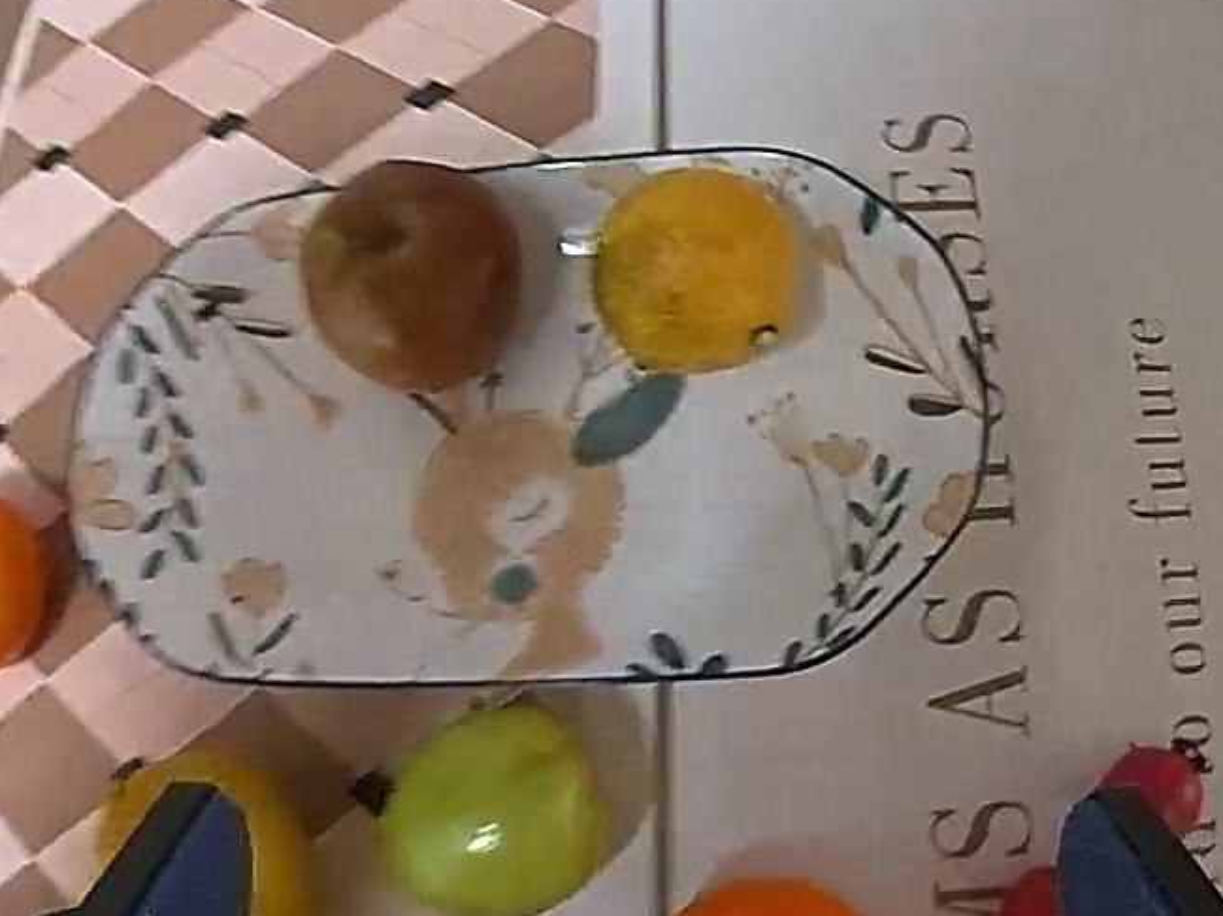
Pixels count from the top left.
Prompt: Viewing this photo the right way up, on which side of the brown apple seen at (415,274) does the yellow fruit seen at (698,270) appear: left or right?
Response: right

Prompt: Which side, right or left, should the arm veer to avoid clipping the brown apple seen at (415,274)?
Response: right

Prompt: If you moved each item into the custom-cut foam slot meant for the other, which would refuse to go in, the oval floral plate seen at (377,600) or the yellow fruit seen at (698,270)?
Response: the oval floral plate

